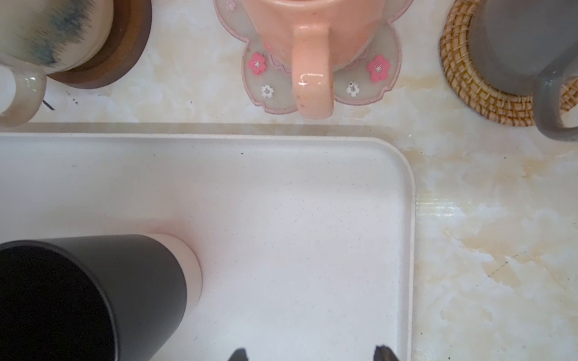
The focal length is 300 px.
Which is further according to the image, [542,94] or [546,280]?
[546,280]

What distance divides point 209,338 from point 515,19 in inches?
10.87

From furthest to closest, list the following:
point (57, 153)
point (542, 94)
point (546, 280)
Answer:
point (57, 153) → point (546, 280) → point (542, 94)

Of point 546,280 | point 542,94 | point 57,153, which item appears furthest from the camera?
point 57,153

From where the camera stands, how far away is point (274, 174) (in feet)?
0.738

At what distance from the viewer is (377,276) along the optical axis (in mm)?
209

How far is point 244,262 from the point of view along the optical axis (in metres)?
0.226

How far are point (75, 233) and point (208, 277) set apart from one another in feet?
0.379

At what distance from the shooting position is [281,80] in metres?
0.230

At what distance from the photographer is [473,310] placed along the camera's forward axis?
199 millimetres

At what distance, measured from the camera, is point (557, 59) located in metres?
0.148

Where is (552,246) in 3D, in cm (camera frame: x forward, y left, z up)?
(19.3, -18.5, -4.3)

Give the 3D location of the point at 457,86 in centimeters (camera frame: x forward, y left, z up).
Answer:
(20.4, -11.9, 6.2)

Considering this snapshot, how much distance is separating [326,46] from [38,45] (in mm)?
174

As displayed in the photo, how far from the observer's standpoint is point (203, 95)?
0.787ft

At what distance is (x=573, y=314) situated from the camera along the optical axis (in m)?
0.188

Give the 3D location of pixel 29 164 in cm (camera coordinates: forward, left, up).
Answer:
(25.8, 21.0, 1.1)

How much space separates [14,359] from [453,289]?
264mm

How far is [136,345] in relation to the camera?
143 mm

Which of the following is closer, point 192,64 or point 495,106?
point 495,106

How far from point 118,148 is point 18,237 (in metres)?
0.111

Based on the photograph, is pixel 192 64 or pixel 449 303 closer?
pixel 449 303
